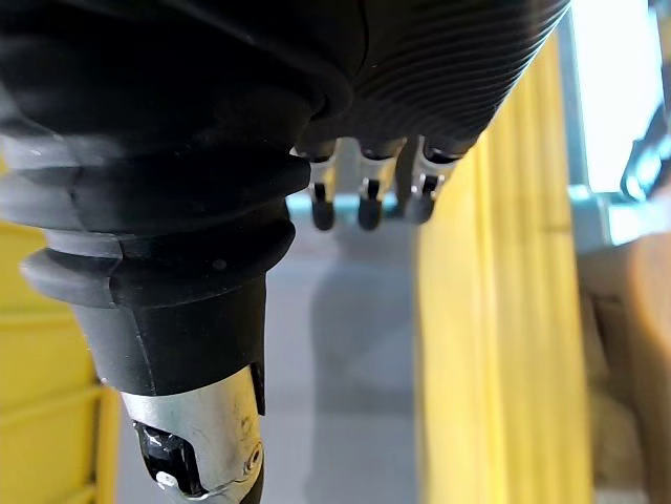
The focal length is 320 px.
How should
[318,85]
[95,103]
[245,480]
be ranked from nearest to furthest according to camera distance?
[95,103]
[318,85]
[245,480]

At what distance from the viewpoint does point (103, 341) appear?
72 mm

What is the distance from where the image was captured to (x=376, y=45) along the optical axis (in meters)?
0.063

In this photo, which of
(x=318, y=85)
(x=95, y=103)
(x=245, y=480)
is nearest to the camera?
(x=95, y=103)

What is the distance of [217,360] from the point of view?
0.077m

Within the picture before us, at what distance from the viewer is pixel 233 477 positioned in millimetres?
93

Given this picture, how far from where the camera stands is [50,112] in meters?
0.043

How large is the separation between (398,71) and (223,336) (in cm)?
7.4

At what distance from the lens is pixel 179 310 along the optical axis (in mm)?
66

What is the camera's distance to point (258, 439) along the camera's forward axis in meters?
0.099

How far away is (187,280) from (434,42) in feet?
0.233

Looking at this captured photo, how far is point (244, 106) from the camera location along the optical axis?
0.173 feet

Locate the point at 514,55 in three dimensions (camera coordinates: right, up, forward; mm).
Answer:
(46, 51, 77)

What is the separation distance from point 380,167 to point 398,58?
74 millimetres

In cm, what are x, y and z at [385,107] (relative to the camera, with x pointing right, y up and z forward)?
(1.6, 4.3, 8.7)

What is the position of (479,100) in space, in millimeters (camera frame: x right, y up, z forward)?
(43, 46, 89)

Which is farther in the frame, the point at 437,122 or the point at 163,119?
the point at 437,122

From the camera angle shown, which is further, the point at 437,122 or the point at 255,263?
the point at 437,122

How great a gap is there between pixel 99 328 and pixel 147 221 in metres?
0.034

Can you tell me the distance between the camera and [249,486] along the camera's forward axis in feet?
0.323

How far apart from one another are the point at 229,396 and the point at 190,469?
24 millimetres

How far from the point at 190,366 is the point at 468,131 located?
10.8 centimetres

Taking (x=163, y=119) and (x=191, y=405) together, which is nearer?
(x=163, y=119)
